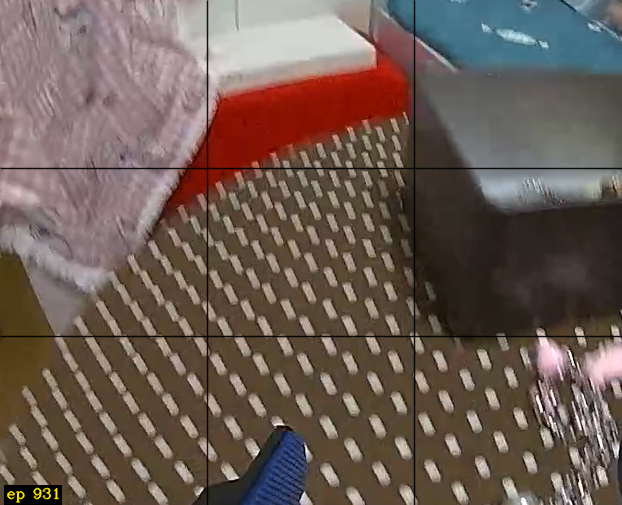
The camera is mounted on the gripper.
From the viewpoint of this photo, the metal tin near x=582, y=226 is 15.1 cm away.
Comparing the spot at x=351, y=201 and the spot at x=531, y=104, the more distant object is the spot at x=351, y=201.
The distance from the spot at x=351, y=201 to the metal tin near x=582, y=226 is 12.4 cm.
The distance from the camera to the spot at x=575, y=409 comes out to 16.2 cm.
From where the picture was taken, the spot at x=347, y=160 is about 28.1 cm away.
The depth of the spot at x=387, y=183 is 26.4 cm.
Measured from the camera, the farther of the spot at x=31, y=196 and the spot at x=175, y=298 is the spot at x=31, y=196.
